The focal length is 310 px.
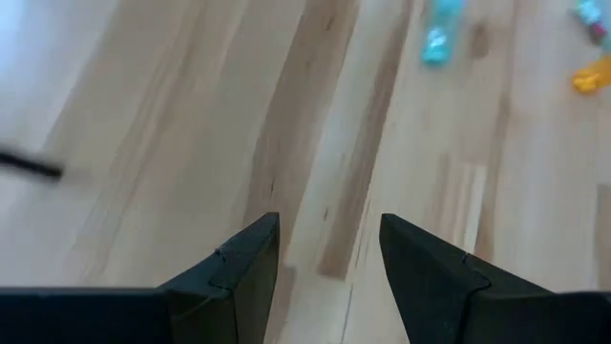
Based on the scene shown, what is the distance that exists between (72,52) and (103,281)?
16.0 centimetres

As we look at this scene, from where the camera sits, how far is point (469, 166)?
236 mm

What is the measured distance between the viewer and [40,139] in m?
0.201

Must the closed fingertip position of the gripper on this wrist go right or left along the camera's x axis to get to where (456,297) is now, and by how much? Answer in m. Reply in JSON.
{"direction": "right", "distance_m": 0.021}

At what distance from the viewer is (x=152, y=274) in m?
0.193

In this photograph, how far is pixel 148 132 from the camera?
21.1 centimetres

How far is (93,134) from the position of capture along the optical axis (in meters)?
0.206

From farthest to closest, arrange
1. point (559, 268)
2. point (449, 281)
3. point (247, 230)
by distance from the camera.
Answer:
point (559, 268) → point (247, 230) → point (449, 281)

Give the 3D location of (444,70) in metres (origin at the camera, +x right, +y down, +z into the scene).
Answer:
(0.112, -0.085, 0.251)

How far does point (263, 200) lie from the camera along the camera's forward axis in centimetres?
21.1

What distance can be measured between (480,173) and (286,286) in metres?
0.167

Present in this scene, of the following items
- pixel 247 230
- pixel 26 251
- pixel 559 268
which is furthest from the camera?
pixel 559 268

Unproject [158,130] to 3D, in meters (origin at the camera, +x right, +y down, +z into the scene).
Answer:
(-0.103, -0.030, 0.212)

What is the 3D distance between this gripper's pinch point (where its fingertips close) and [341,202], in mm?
109

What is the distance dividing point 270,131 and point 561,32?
27.6 centimetres

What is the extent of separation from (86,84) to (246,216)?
145 mm

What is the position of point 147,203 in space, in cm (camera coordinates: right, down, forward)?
(-10.5, 1.9, 20.2)

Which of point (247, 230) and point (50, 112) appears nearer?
point (247, 230)

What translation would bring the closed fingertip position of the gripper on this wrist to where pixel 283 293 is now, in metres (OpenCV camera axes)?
(-0.026, 0.058, 0.091)

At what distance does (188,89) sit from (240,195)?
8.6cm

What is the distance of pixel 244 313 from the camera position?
6.3cm

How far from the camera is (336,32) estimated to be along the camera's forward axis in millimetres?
247

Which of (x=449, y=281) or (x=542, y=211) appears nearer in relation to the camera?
(x=449, y=281)

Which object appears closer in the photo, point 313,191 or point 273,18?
point 313,191

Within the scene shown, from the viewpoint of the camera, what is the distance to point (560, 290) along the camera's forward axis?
223mm

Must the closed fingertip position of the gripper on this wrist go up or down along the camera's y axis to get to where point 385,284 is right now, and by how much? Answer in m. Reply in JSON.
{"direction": "down", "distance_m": 0.055}

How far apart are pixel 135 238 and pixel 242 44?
15.7 centimetres
